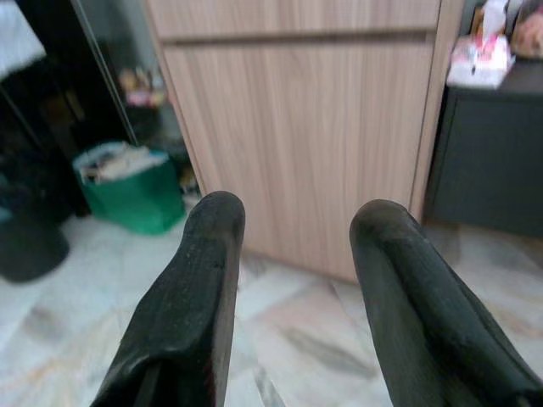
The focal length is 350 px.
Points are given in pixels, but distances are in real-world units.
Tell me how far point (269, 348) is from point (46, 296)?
80.3 centimetres

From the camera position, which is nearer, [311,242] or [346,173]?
[346,173]

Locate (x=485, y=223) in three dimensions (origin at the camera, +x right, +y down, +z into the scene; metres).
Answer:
(0.530, 0.048, 0.852)

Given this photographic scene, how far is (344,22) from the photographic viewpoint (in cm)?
54.8

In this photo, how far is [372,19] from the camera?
1.728ft

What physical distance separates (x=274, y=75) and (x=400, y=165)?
0.300 metres

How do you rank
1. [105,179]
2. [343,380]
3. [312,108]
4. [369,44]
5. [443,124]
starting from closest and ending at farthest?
1. [369,44]
2. [312,108]
3. [443,124]
4. [343,380]
5. [105,179]

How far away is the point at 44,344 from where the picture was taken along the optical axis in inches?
39.91

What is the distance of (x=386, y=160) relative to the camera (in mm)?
670

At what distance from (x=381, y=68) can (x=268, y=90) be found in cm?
22.7

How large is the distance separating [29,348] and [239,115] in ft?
3.046

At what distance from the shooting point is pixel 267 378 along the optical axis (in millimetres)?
861

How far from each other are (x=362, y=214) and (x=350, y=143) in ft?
1.991

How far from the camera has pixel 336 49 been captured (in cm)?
58.1

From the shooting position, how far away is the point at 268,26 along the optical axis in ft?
2.001

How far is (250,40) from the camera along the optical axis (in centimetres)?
64.3

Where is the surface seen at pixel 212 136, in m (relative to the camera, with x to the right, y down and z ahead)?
(-0.150, -0.167, 0.848)

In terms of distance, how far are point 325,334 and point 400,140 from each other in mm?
567

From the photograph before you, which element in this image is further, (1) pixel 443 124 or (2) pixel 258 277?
(2) pixel 258 277

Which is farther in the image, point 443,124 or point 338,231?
point 338,231

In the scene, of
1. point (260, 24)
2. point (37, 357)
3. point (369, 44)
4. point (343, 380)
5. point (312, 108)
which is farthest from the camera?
point (37, 357)

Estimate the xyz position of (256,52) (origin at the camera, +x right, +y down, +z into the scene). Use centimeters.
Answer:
(-3.2, -28.9, 65.2)

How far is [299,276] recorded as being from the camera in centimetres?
109.5
